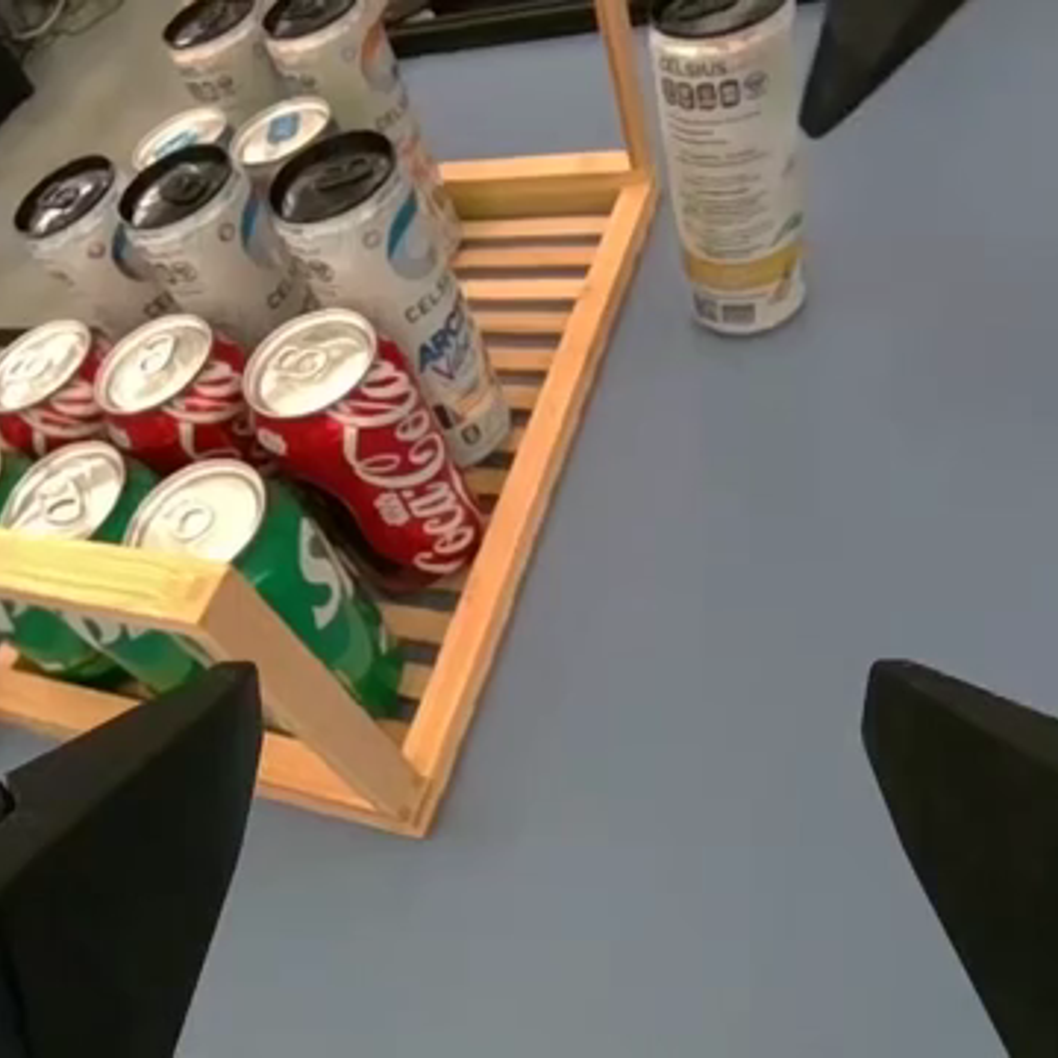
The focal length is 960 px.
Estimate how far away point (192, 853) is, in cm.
8.7
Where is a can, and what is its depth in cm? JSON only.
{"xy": [718, 42], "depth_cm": 34.3}
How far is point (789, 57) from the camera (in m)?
0.36
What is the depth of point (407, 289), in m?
0.36
